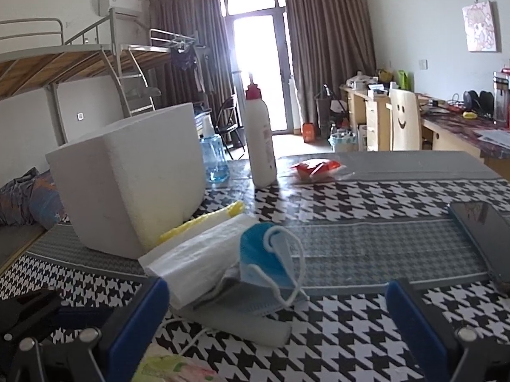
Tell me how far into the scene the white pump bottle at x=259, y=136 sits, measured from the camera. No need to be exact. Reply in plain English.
The range from the camera to the white pump bottle at x=259, y=136 is 0.41 m.
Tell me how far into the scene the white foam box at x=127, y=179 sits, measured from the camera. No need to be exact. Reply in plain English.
The range from the camera to the white foam box at x=127, y=179 is 0.25 m.
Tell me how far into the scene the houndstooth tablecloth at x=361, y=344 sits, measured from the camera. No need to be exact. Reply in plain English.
The range from the camera to the houndstooth tablecloth at x=361, y=344 is 0.17 m.
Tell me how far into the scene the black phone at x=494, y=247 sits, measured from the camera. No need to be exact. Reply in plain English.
The range from the camera to the black phone at x=494, y=247 is 0.21 m.
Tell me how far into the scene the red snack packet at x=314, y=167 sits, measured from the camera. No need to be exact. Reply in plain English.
The range from the camera to the red snack packet at x=314, y=167 is 0.43 m.
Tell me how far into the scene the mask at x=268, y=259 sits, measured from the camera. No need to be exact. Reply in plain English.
The range from the camera to the mask at x=268, y=259 is 0.17 m.
